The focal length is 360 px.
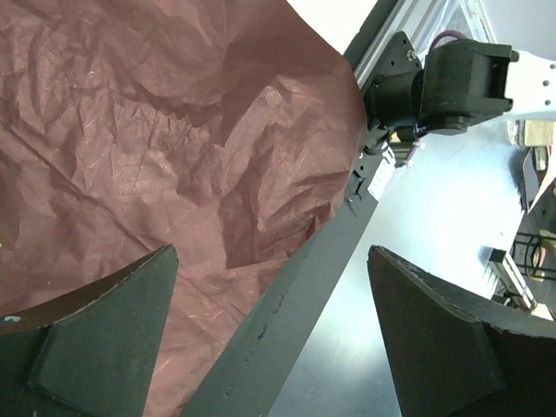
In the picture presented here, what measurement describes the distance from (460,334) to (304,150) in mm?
296

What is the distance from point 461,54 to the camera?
336 mm

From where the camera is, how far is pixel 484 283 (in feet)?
2.37

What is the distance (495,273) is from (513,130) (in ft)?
0.96

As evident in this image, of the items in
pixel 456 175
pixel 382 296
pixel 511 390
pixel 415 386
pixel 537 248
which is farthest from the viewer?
pixel 537 248

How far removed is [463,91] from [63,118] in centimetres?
34.0

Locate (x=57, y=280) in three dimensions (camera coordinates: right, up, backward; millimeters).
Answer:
(-165, -54, -267)

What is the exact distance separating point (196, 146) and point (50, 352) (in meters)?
0.27

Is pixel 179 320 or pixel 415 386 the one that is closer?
pixel 415 386

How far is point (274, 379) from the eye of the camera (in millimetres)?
406

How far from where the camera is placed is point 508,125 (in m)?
0.71

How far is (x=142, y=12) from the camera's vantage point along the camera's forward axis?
284 mm

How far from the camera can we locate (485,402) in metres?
0.07

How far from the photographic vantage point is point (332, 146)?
37.2 centimetres

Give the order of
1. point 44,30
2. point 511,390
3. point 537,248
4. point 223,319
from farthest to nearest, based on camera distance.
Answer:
point 537,248 > point 223,319 > point 44,30 > point 511,390

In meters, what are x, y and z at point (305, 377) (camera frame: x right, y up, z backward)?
(0.033, -0.205, -0.436)

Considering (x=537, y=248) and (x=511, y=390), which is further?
(x=537, y=248)

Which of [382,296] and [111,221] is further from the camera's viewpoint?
[111,221]

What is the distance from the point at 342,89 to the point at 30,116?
273mm

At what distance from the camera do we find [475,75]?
13.23 inches

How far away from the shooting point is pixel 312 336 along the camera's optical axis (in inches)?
17.17

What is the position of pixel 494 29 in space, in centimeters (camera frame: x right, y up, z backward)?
(37.8, 31.2, -63.2)

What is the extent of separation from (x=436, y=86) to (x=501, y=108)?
63mm
